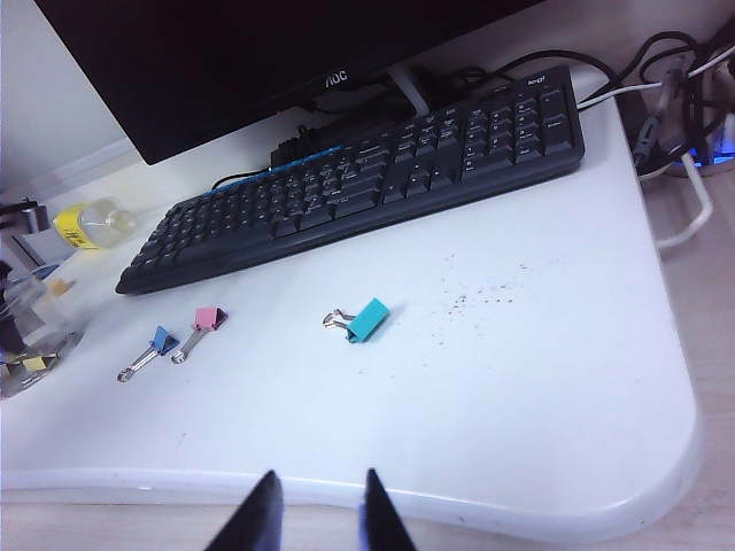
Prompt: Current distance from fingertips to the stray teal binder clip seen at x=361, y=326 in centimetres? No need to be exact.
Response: 20

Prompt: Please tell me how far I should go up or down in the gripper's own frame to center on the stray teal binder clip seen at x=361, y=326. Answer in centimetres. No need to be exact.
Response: down 10

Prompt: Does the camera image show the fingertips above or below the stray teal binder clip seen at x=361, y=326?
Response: below

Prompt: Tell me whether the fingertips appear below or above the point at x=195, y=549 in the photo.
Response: above

